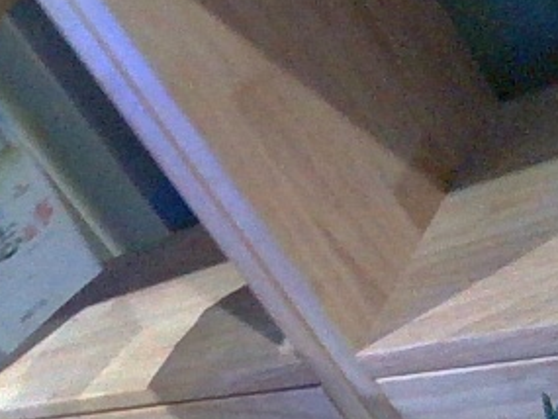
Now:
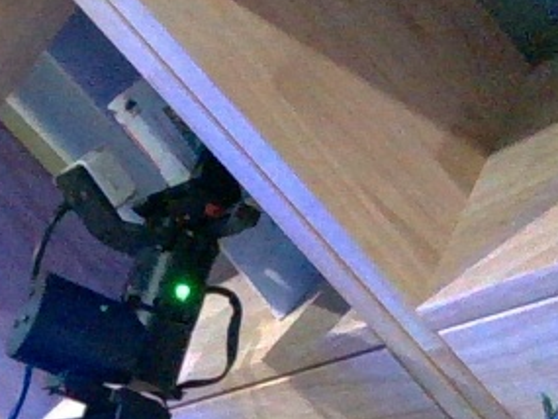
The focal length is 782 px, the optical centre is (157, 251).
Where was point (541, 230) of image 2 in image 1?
[493, 288]
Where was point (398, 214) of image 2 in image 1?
[348, 250]
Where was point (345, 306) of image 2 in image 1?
[282, 338]
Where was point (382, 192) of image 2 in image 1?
[335, 226]
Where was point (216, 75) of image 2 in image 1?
[173, 86]
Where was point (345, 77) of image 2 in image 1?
[310, 98]
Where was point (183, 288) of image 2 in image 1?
moved
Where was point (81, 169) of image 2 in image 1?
moved
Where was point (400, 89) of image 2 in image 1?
[365, 115]
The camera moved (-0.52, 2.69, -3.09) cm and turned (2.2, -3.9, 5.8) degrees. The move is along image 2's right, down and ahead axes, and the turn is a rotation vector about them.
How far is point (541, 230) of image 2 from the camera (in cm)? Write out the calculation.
Match in image 1: (493, 288)
Lens distortion: small
Without the rotation = (493, 288) rotated by (-2.2, 3.9, -5.8) degrees = (562, 282)
Shift in y = 282 - 230 = 52 px
Pixels from centre = 282 - 251 = 31 px
Depth = (focal length * move down - pixels from centre * move ahead) / shift = (782 * 2.69 - 31 * (-3.09)) / 52 = (2103.58 - (-95.79)) / 52 = 2199.37 / 52 = 42.3 cm
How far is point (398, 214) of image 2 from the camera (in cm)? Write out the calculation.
Match in image 1: (348, 250)
Lens distortion: small
Without the rotation = (348, 250) rotated by (-2.2, 3.9, -5.8) degrees = (406, 258)
Shift in y = 258 - 214 = 44 px
Pixels from centre = 258 - 251 = 7 px
Depth = (focal length * move down - pixels from centre * move ahead) / shift = (782 * 2.69 - 7 * (-3.09)) / 44 = (2103.58 - (-21.63)) / 44 = 2125.21 / 44 = 48.3 cm
